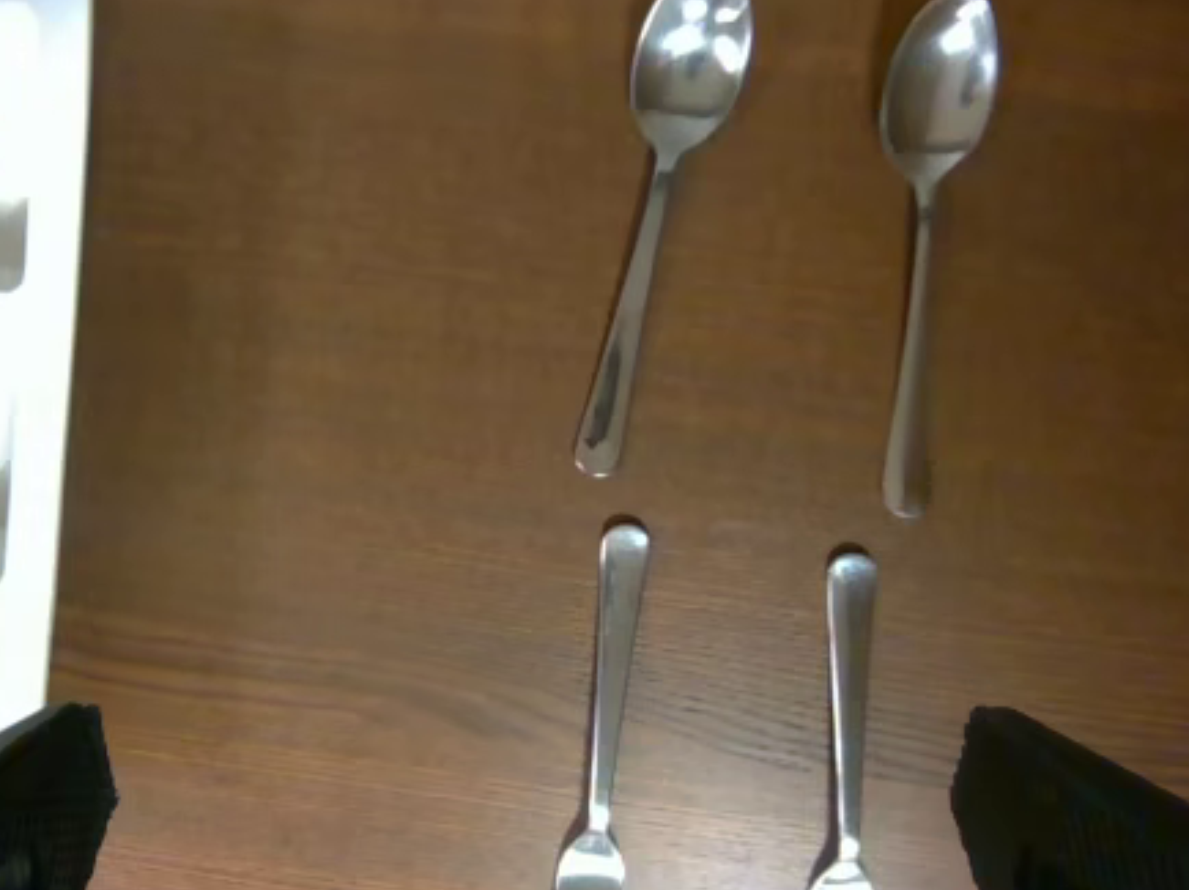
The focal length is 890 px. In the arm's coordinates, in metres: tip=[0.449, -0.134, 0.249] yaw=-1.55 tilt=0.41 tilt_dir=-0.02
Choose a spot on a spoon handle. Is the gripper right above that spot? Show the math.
Spoon handle: pixel (606, 401)
Where the gripper would land: (517, 501)
Offset right in the picture ≈ 0.035 m
Offset up in the picture ≈ 0.039 m
Picture right, in the arm's axes = (cos(yaw), sin(yaw)) = (cos(-1.55), sin(-1.55)) = (0.021, -1.000)
Picture up, in the arm's axes = (-sin(yaw), cos(yaw)) = (1.000, 0.021)
Move = offset right × picture right + offset up × picture up = 0.035 × (0.021, -1.000) + 0.039 × (1.000, 0.021) = (0.040, -0.034) m
Target = tip + move = (0.449, -0.134) + (0.040, -0.034) = (0.489, -0.168) m
Length of the move = √(0.040² + (-0.034)²) = 0.052 m
Lined up (within 0.02 m)? 0.052 ≥ 0.02, so no
